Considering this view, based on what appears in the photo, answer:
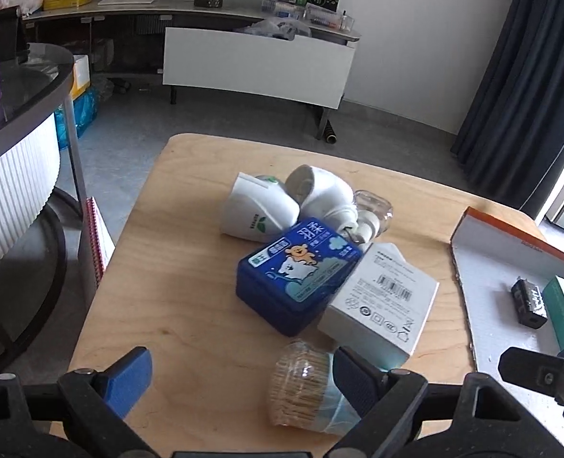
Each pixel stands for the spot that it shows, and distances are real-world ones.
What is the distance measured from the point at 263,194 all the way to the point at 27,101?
1.051ft

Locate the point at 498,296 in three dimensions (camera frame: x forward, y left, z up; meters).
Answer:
(0.318, -0.223, -0.060)

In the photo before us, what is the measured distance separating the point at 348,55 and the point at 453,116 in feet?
2.975

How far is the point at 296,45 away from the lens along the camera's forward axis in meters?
1.034

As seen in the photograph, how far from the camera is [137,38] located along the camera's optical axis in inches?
48.30

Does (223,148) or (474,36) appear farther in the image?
(474,36)

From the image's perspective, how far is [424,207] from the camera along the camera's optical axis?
41.3 centimetres

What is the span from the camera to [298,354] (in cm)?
17.4

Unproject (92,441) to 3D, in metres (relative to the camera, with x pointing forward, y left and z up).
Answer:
(0.057, 0.039, -0.043)

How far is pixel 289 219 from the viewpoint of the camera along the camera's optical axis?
0.920ft

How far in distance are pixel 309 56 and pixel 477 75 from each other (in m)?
1.020

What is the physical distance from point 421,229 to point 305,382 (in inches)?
10.42

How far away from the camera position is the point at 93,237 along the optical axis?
53.3 cm

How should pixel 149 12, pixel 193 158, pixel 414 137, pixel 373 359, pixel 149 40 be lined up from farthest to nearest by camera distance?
pixel 414 137 > pixel 149 40 > pixel 149 12 > pixel 193 158 > pixel 373 359

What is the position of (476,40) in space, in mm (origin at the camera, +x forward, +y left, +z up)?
(1385, -945, 934)

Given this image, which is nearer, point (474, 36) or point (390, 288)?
point (390, 288)

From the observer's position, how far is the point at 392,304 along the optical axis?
20.9cm

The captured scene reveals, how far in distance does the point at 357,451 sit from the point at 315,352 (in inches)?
4.71

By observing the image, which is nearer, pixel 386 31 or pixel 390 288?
pixel 390 288

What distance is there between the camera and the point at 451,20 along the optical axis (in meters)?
1.336

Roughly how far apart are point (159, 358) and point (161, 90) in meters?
1.520

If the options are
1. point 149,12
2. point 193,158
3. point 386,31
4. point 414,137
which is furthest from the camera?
point 414,137

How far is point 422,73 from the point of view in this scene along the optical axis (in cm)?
153.1
